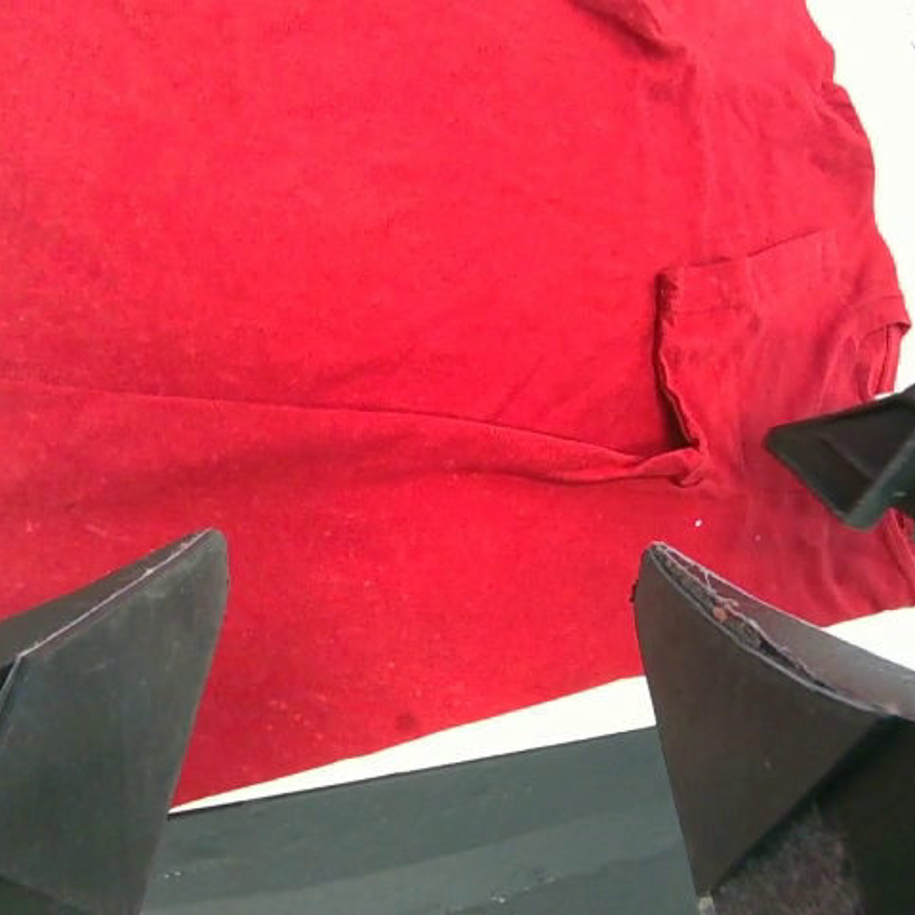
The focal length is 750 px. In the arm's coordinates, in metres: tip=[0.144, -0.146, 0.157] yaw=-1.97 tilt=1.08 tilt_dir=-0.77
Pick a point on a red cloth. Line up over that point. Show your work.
Red cloth: at (323, 286)
Where the gripper would land: (216, 538)
Gap right in the image ≈ 0.036 m
Gap up in the image ≈ 0.097 m
Image right, in the arm's axes = (cos(yaw), sin(yaw)) = (cos(-1.97), sin(-1.97)) = (-0.389, -0.921)
Image up, in the arm's axes = (-sin(yaw), cos(yaw)) = (0.921, -0.389)
Move = gap right * image right + gap up * image up = 0.036 * (-0.389, -0.921) + 0.097 * (0.921, -0.389) = (0.075, -0.071) m
Target = tip + move = (0.144, -0.146) + (0.075, -0.071) = (0.219, -0.217) m
Distance to move = sqrt(0.075^2 + (-0.071)^2) = 0.103 m
Lined up before moving (within 0.02 m)? 0.103 >= 0.02, so no
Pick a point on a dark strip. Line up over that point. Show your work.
Dark strip: at (456, 830)
Where the gripper would land: (216, 538)
Gap right in the image ≈ 0.107 m
Gap up in the image ≈ -0.124 m
Image right, in the arm's axes = (cos(yaw), sin(yaw)) = (cos(-1.97), sin(-1.97)) = (-0.389, -0.921)
Image up, in the arm's axes = (-sin(yaw), cos(yaw)) = (0.921, -0.389)
Move = gap right * image right + gap up * image up = 0.107 * (-0.389, -0.921) + (-0.124) * (0.921, -0.389) = (-0.156, -0.050) m
Target = tip + move = (0.144, -0.146) + (-0.156, -0.050) = (-0.012, -0.196) m
Distance to move = sqrt((-0.156)^2 + (-0.050)^2) = 0.164 m
Lined up before moving (within 0.02 m)? 0.164 >= 0.02, so no
